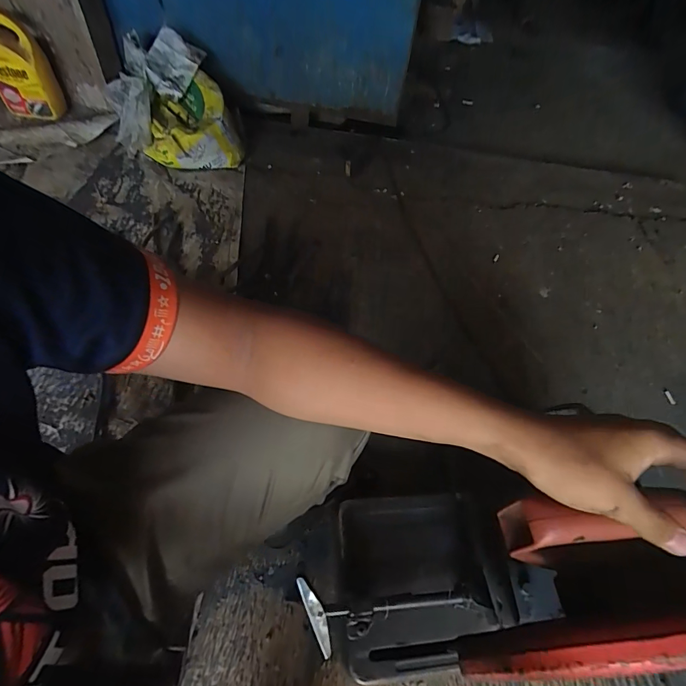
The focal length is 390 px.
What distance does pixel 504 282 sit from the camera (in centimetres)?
108.6

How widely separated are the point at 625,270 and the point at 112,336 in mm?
1370

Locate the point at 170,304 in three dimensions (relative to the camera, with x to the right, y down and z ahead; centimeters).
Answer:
(-11.9, -2.6, 27.2)

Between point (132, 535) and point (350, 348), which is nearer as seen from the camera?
point (350, 348)

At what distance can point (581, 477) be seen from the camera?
24.0 centimetres

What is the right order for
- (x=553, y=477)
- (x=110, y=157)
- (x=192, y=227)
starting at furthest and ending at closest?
(x=110, y=157), (x=192, y=227), (x=553, y=477)

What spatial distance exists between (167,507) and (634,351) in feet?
3.733

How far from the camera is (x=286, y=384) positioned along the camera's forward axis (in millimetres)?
300

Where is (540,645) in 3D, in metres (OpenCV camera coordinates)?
(0.156, 0.239, 0.310)

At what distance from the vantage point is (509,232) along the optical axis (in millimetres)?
1202

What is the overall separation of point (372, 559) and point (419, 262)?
2.603 ft

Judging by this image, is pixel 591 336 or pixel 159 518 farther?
pixel 591 336

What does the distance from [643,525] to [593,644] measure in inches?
4.74

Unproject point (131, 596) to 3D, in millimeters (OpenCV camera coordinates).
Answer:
(-196, 234, 363)

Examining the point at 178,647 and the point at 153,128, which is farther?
the point at 153,128

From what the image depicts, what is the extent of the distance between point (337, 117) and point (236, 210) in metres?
0.646

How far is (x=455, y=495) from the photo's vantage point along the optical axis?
712 millimetres

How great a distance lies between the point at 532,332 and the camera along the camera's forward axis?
1040mm

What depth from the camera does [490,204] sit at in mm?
1263

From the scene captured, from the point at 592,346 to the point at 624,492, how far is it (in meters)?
0.928

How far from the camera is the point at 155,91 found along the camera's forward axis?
1362 mm

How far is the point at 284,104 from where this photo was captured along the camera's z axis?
1.610m

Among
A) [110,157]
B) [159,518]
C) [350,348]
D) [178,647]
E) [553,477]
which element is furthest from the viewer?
[110,157]
